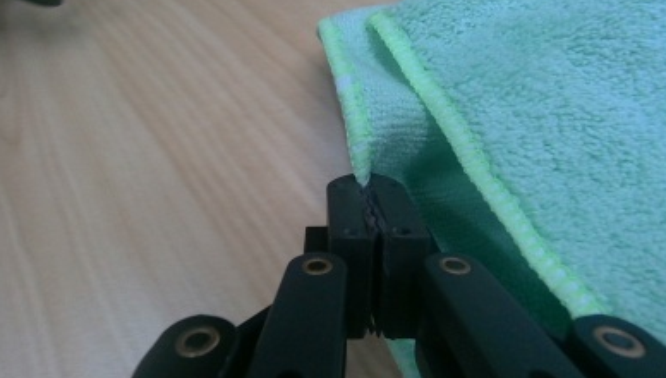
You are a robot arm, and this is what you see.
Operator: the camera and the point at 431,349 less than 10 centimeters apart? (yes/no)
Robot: Yes.
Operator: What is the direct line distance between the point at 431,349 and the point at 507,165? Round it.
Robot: Around 5 centimeters, point to point.
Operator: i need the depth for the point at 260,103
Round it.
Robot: Looks like 16 centimeters.
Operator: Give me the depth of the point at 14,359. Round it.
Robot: That's 13 centimeters.
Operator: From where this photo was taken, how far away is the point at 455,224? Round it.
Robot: It's about 10 centimeters away.
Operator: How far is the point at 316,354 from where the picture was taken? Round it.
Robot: Roughly 5 centimeters from the viewpoint.
